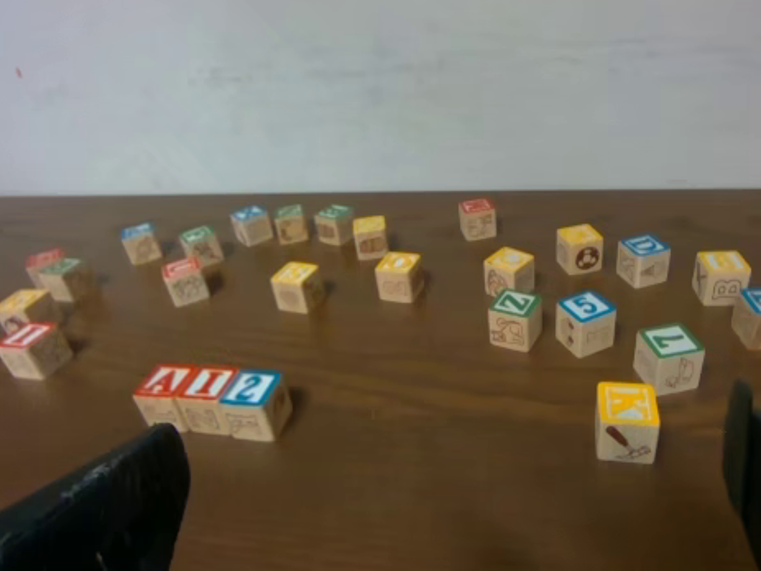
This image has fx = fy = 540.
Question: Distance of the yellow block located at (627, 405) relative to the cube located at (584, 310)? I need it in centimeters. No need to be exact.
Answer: It comes to 9 cm.

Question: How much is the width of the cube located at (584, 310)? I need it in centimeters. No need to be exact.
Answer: roughly 4 cm

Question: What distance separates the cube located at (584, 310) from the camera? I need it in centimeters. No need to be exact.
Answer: Close to 36 cm.

